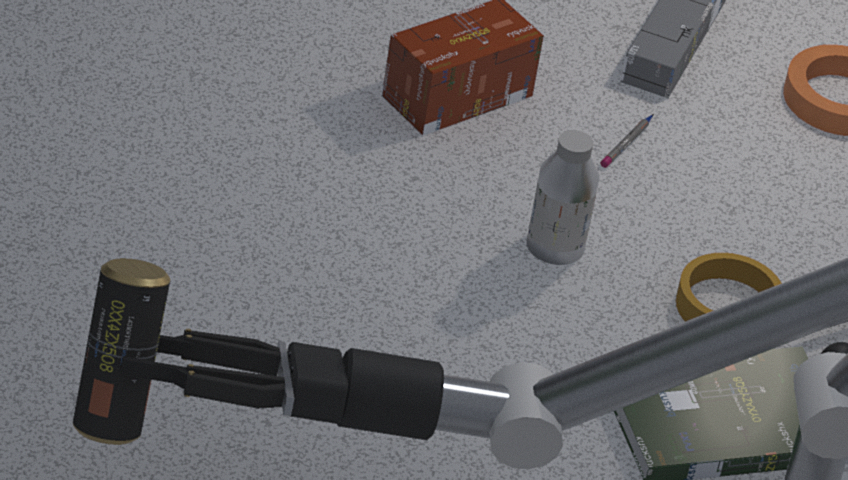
| d(the can @ (116, 338), the bottle @ (564, 201)) (m) | 0.51 |
| estimated depth of the surface at (278, 71) (m) | 2.97 |
| the bottle @ (564, 201) distance to camera (m) | 2.76 |
| the box @ (462, 65) distance from lens (m) | 2.89 |
